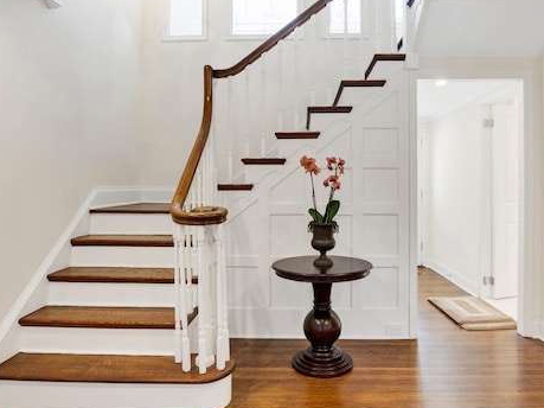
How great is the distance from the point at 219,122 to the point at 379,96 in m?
1.71

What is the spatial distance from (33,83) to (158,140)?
1.63 m

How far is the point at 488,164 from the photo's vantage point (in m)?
3.99

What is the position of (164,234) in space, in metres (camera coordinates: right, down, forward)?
(-0.82, 0.23, 3.01)

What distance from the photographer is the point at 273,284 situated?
305cm

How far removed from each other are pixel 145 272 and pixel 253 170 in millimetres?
1070

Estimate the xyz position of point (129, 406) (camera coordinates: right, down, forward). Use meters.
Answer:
(-0.72, 1.03, 2.07)

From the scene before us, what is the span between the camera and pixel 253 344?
294 centimetres

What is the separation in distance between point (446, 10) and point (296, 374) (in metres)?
2.66

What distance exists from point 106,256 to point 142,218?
0.38 meters

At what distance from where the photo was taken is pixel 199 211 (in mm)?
2029

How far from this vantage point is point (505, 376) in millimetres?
2335

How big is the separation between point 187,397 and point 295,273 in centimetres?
87

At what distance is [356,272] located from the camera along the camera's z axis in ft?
7.76

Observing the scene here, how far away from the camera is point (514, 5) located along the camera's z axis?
99.6 inches

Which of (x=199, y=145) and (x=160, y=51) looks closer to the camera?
(x=199, y=145)

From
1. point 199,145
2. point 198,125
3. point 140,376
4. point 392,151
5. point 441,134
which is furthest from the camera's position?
point 441,134

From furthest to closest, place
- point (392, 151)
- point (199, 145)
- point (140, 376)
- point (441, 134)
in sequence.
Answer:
point (441, 134), point (392, 151), point (199, 145), point (140, 376)

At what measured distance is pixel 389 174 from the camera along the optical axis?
2.94 meters

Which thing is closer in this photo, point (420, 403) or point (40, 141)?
point (420, 403)

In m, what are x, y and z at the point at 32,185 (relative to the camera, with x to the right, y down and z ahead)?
(-1.47, -0.12, 2.46)

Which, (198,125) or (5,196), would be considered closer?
(5,196)

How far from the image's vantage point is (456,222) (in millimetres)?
4705
